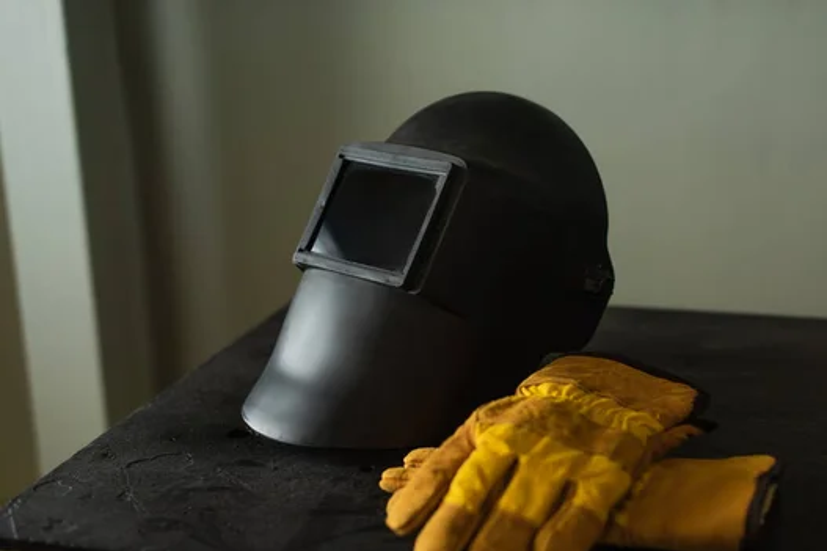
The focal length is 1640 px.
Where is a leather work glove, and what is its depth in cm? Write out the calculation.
Pixel: (675, 504)
Edge pixels: (380, 485), (769, 507)
Size in the image = √((769 - 380)² + (507 - 485)²) = 390 px
Physical size ≈ 27.9 cm
Depth = focal length · physical size / size in the image = 1640 · 27.9 / 390 = 117.3 cm
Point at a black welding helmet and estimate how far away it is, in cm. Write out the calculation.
Pixel: (438, 275)
Edge pixels: (284, 441), (570, 131)
Size in the image = √((570 - 284)² + (441 - 131)²) = 422 px
Physical size ≈ 34.7 cm
Depth = focal length · physical size / size in the image = 1640 · 34.7 / 422 = 134.9 cm
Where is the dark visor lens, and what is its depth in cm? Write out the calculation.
Pixel: (375, 215)
Edge pixels: (317, 253), (433, 176)
Size in the image = √((433 - 317)² + (253 - 176)²) = 139 px
Physical size ≈ 11.7 cm
Depth = focal length · physical size / size in the image = 1640 · 11.7 / 139 = 138.0 cm
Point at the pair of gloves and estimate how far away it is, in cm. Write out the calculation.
Pixel: (575, 478)
Edge pixels: (386, 490), (772, 459)
Size in the image = √((772 - 386)² + (490 - 459)²) = 387 px
Physical size ≈ 27.8 cm
Depth = focal length · physical size / size in the image = 1640 · 27.8 / 387 = 117.8 cm
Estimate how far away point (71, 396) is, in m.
1.808
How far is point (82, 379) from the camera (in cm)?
179.9
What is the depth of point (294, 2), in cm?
177.3
